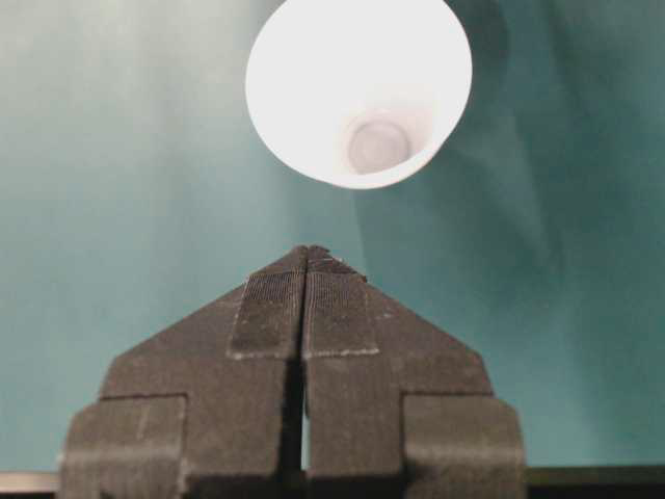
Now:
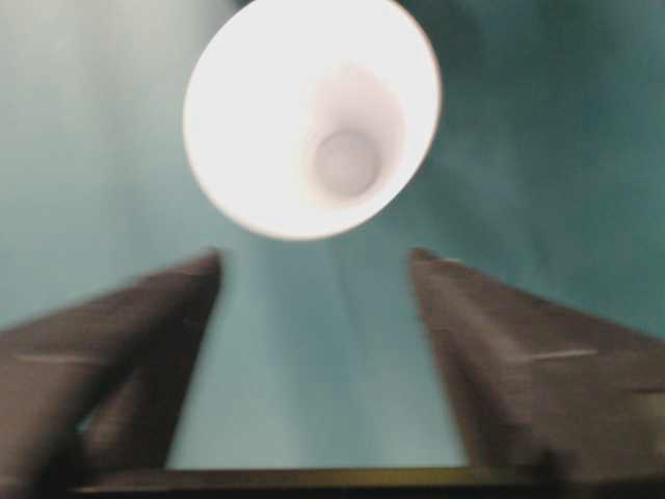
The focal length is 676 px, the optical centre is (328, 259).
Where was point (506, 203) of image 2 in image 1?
[526, 190]
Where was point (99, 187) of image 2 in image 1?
[147, 158]
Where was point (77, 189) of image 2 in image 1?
[126, 159]
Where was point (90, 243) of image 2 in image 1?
[135, 209]
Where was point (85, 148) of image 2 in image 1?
[137, 122]
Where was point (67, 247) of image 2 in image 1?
[112, 212]
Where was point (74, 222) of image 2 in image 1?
[121, 189]
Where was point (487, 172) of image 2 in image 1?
[510, 161]
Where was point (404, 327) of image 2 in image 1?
[425, 300]
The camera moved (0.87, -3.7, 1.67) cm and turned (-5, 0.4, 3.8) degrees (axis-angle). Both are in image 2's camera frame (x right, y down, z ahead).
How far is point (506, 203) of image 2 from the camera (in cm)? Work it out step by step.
In image 1: (526, 190)
Lens distortion: small
With the camera's turn undone = (526, 190) rotated by (5, -0.4, -3.8) degrees = (517, 117)
Disparity in y = 117 - 203 = -86 px
Pixels from centre = 117 - 259 = -142 px
Depth = (focal length * move down - pixels from centre * move ahead) / disparity = (676 * (-3.7) - (-142) * 1.67) / (-86) = (-2501.2 - (-237.14)) / (-86) = -2264.06 / (-86) = 26.3 cm
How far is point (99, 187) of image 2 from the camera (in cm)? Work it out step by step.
In image 1: (147, 158)
Lens distortion: small
With the camera's turn undone = (147, 158) rotated by (5, -0.4, -3.8) degrees = (131, 109)
Disparity in y = 109 - 187 = -78 px
Pixels from centre = 109 - 259 = -150 px
Depth = (focal length * move down - pixels from centre * move ahead) / disparity = (676 * (-3.7) - (-150) * 1.67) / (-78) = (-2501.2 - (-250.5)) / (-78) = -2250.7 / (-78) = 28.9 cm
